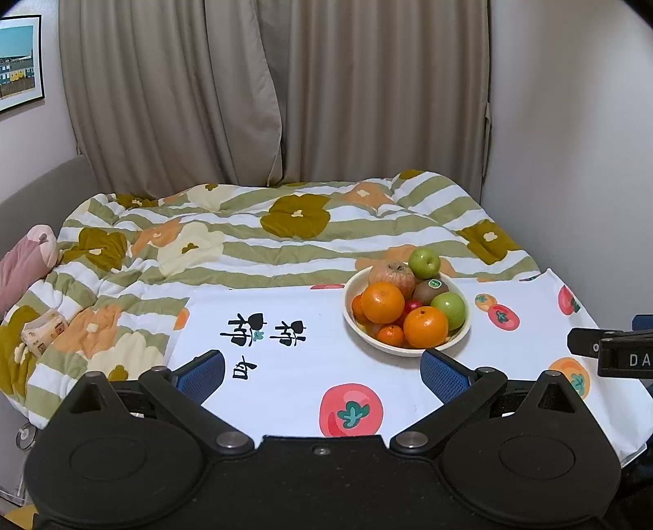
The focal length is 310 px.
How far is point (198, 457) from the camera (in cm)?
5.2
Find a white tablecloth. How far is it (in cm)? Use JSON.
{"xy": [285, 367], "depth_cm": 39.3}
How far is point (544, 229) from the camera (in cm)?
95.5
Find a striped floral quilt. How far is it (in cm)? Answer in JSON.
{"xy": [244, 236], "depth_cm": 101.0}
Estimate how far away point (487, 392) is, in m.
0.079
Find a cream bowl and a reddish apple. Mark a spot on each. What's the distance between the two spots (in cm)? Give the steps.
Cream bowl: pixel (408, 350), depth ≈ 36.3 cm
Reddish apple: pixel (392, 274), depth ≈ 43.5 cm
Gap across the image ≈ 9.7 cm
Depth gap = 43.5 - 36.3 = 7.2 cm
Straight-line distance = √(gap across the image² + depth gap²) = √(9.7² + 7.2²) = 12.1 cm
